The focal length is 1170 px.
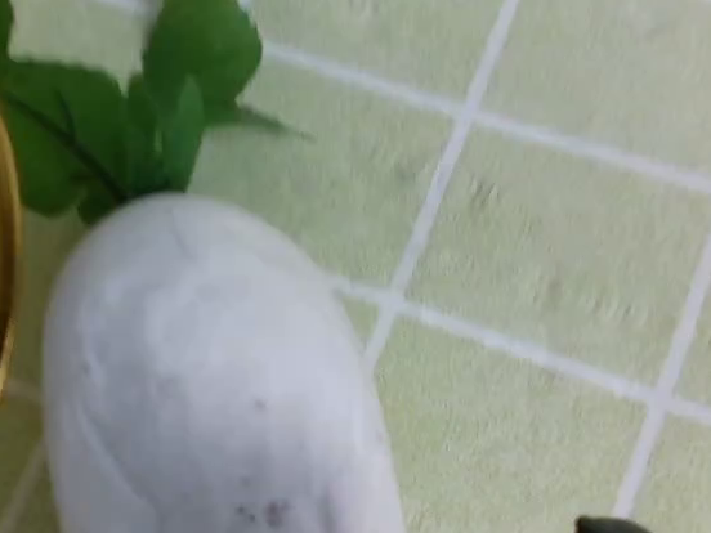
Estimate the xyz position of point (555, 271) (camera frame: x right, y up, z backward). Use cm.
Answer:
(3.5, -0.1, -21.5)

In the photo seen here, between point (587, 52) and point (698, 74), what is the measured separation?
20mm

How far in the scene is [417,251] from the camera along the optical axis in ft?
0.706

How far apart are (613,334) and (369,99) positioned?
6.2 cm

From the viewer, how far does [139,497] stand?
0.150m

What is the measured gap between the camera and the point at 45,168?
7.49 inches

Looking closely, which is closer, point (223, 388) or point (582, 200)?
point (223, 388)

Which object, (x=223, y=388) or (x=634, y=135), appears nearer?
(x=223, y=388)

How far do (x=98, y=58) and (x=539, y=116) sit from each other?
84 mm

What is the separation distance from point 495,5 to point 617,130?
0.110ft

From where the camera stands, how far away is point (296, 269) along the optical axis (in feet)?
0.564

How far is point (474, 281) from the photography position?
8.42 inches

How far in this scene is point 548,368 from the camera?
0.210 m

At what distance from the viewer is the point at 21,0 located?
0.226 meters

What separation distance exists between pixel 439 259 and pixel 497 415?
1.17 inches

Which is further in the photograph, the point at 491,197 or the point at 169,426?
the point at 491,197

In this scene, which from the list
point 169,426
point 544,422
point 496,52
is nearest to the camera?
point 169,426

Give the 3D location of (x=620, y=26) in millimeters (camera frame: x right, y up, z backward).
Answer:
(49, 45, -230)

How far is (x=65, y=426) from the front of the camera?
157mm

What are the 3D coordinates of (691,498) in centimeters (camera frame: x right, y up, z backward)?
(5.5, -3.9, -20.4)

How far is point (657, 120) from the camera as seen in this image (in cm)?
22.5

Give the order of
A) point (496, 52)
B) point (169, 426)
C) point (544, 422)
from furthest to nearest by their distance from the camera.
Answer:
point (496, 52) > point (544, 422) > point (169, 426)

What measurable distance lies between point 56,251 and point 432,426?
0.235 ft
